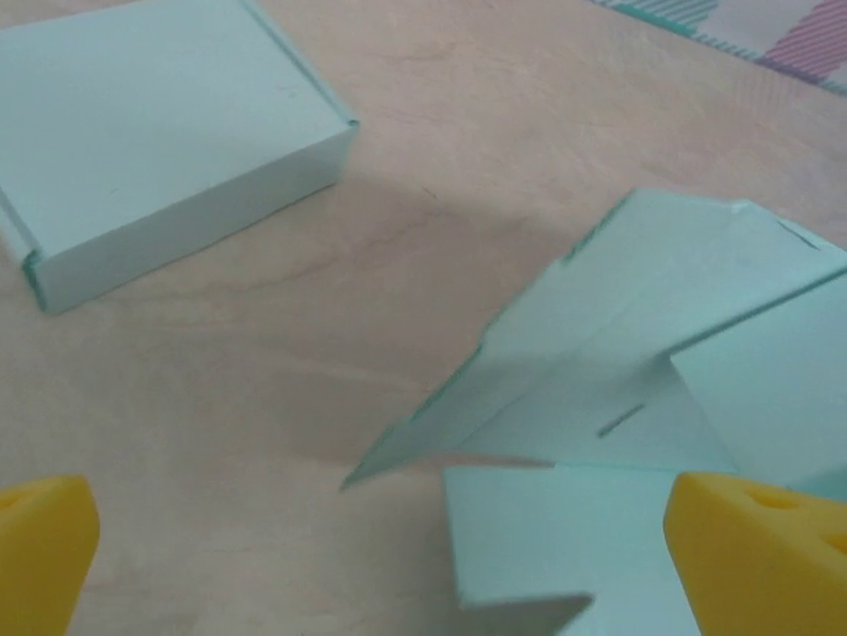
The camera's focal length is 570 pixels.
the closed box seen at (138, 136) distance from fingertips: 19 centimeters
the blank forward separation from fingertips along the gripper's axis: 5 centimeters
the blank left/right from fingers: 7 centimeters to the right
